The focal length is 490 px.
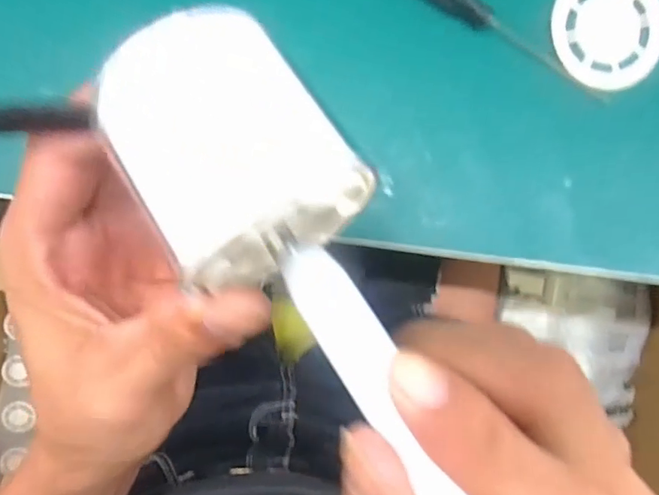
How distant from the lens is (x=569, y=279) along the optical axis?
757 mm

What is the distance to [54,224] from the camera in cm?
15.8

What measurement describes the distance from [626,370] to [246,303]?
858mm

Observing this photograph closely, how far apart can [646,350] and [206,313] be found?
32.98 inches

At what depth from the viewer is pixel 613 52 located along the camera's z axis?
24.5cm

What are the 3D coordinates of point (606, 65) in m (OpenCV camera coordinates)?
(0.142, -0.093, 0.245)

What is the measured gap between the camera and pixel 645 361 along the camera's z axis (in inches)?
29.82

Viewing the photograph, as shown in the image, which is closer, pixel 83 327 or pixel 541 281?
pixel 83 327

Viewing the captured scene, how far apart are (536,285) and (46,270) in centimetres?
71.0

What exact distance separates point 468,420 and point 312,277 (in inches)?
1.99

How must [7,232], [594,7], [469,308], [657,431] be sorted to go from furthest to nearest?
[657,431], [469,308], [594,7], [7,232]

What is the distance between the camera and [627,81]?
9.68 inches

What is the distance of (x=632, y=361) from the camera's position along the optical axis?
2.550 ft

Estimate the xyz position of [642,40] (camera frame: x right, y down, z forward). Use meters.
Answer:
(0.161, -0.106, 0.244)

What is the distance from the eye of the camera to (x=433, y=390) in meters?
0.10

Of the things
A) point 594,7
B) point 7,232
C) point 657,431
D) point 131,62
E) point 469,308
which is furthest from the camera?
point 657,431

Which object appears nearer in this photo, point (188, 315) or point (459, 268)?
point (188, 315)

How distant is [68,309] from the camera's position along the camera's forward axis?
0.16m

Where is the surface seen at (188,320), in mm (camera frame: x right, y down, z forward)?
(-38, 20, 136)

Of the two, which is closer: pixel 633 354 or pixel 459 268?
pixel 459 268

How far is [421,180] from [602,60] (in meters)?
0.11

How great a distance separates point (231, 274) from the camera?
131 mm

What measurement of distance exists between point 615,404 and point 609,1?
761 millimetres
